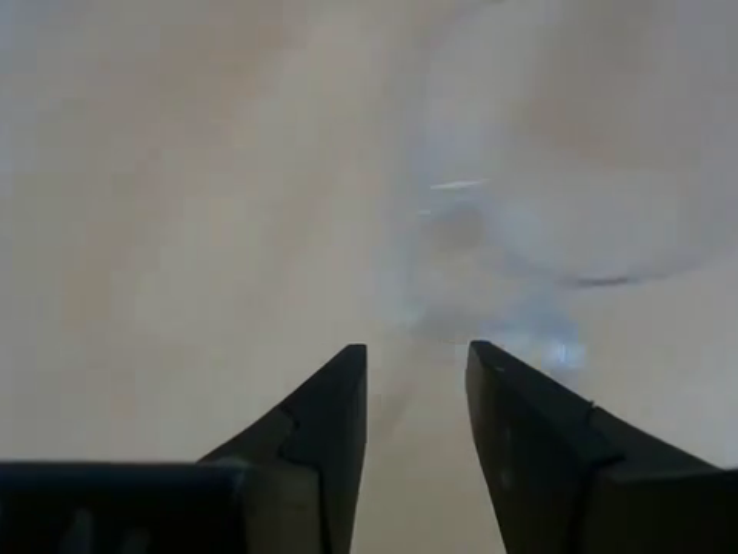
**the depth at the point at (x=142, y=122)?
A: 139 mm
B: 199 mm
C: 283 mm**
B: 199 mm

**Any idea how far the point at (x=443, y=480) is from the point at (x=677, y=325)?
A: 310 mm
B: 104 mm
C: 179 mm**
B: 104 mm

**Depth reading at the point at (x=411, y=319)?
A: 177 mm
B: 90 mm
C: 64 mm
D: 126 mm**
A: 177 mm

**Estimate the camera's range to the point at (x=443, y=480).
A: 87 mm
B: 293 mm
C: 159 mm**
C: 159 mm

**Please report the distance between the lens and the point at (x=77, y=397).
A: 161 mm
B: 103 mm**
A: 161 mm

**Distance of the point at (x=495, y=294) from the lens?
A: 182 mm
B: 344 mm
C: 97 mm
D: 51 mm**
A: 182 mm

